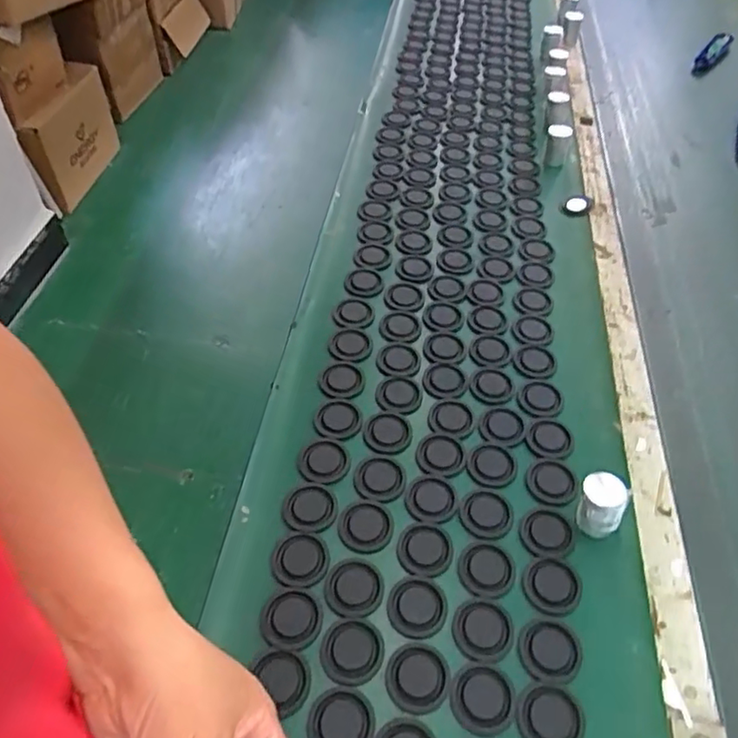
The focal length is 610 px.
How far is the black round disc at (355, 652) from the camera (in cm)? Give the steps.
Edge pixels: (351, 620), (351, 685)
Actual size: about 4.8 cm
Size in the image = 685 - 620 = 65 px
Distance from the camera = focal length * actual size / size in the image = 610 * 4.8 / 65 = 45.0 cm
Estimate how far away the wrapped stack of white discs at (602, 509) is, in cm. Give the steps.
Edge pixels: (602, 471), (602, 538)
Actual size: about 5.7 cm
Size in the image = 538 - 471 = 67 px
Distance from the camera = focal length * actual size / size in the image = 610 * 5.7 / 67 = 51.9 cm
